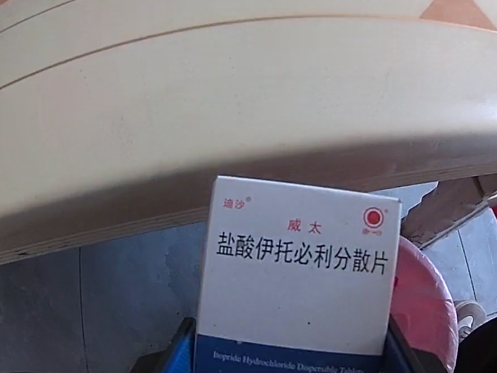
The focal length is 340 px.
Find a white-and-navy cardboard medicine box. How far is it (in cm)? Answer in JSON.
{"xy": [296, 304], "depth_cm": 10.3}
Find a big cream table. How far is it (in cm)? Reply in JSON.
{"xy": [234, 63], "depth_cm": 19.7}
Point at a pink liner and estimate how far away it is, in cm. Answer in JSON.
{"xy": [425, 293], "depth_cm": 39.0}
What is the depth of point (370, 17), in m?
0.226
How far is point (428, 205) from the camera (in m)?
0.535
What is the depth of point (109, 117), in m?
0.179
